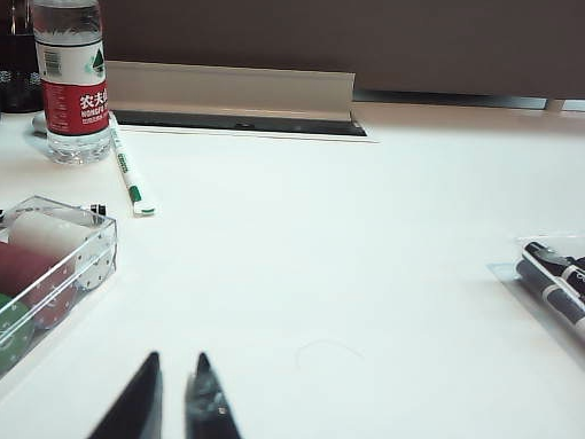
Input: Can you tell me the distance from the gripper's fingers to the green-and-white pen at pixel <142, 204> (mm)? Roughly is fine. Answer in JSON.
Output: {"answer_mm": 373}
